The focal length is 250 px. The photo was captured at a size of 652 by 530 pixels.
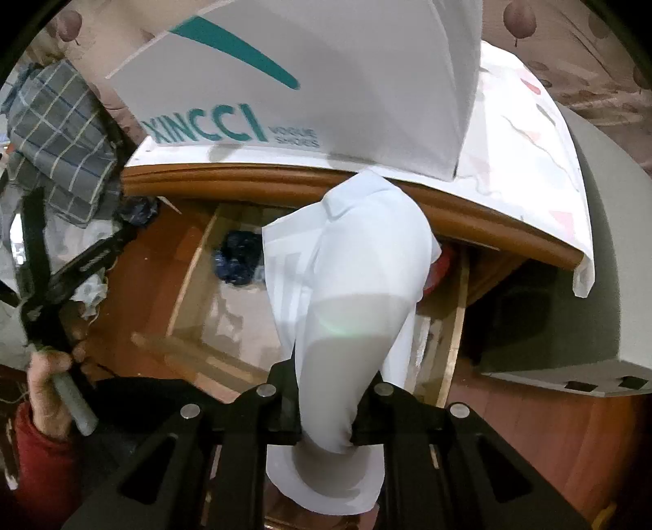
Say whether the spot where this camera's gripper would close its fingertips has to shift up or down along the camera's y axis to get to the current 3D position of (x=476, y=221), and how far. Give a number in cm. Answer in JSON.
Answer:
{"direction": "up", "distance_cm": 6.7}

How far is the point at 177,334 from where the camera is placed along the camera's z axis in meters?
0.31

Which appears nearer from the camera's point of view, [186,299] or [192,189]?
[192,189]

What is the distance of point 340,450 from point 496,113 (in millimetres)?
224

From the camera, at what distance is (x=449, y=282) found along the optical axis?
0.29 m

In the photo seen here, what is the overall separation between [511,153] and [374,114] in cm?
9.0

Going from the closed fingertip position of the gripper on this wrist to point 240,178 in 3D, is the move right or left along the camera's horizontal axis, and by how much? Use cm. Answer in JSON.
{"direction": "left", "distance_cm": 6.0}

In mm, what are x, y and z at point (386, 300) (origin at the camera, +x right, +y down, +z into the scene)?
(21, 8, 83)

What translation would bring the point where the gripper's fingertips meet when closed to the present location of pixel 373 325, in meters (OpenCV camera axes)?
(0.015, -0.020, -0.047)

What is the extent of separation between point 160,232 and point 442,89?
3.380 ft

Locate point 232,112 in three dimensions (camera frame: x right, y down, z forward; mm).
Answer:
(-62, -109, 133)

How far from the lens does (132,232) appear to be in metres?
0.87

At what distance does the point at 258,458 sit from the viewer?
49 millimetres

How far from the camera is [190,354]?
0.27 meters

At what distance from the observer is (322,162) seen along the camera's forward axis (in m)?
0.14

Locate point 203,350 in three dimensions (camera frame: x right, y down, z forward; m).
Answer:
(-0.171, 0.103, 0.315)

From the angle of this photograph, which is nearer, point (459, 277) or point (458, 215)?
point (458, 215)

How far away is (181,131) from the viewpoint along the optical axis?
0.16 m

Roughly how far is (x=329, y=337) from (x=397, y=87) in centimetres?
10.9

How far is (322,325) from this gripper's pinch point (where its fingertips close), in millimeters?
50

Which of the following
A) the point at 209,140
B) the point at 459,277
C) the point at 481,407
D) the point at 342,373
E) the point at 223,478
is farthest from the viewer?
the point at 481,407

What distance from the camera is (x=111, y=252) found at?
81.2 centimetres

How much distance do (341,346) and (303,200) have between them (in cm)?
10.1

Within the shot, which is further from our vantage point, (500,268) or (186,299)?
(186,299)

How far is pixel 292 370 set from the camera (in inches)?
3.69

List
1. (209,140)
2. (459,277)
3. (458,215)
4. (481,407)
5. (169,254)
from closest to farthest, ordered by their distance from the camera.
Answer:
(458,215), (209,140), (459,277), (481,407), (169,254)

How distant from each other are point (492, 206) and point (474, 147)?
0.04 metres
